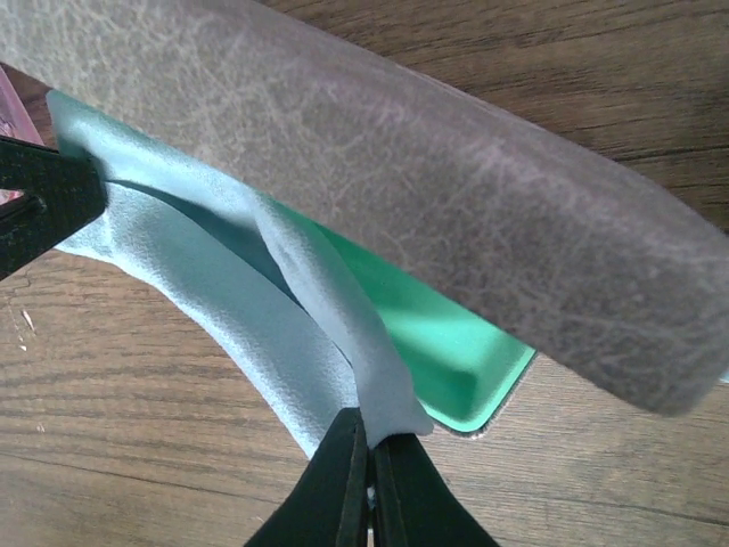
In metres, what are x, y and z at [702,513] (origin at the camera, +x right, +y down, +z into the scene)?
(0.098, 0.069, 0.128)

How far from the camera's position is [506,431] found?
14.2 centimetres

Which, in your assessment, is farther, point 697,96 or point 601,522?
point 601,522

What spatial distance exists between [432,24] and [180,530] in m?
0.241

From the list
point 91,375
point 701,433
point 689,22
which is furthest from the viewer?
point 91,375

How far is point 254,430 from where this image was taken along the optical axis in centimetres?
17.9

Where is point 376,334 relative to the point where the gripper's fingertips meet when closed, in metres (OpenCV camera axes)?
(0.002, -0.021, 0.003)

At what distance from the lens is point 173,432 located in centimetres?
19.7

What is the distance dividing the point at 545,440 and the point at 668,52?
4.33 inches

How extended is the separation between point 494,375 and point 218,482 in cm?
13.8

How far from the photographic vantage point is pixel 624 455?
0.131 metres

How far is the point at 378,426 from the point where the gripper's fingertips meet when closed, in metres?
0.014

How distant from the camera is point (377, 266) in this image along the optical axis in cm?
13.2

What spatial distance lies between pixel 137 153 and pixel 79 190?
20mm

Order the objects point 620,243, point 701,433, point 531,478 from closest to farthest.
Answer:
point 620,243 < point 701,433 < point 531,478

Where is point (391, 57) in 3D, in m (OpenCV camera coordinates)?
(0.008, -0.060, 0.122)

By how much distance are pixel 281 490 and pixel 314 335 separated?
105 millimetres

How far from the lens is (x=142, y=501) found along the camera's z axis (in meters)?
0.220

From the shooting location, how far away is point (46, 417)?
228 millimetres

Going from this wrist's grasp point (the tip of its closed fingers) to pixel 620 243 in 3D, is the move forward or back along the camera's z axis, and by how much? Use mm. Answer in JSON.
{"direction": "back", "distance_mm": 42}

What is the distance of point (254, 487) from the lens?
0.189 metres

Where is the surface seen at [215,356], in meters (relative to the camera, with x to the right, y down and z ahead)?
(-0.058, 0.033, 0.175)

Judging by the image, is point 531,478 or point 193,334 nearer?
point 531,478

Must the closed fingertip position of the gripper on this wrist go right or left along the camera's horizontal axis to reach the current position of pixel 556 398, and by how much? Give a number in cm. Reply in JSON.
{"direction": "right", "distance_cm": 5.7}

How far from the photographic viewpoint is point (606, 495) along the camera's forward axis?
0.446 ft

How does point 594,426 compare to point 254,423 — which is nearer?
point 594,426

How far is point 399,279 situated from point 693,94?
84mm
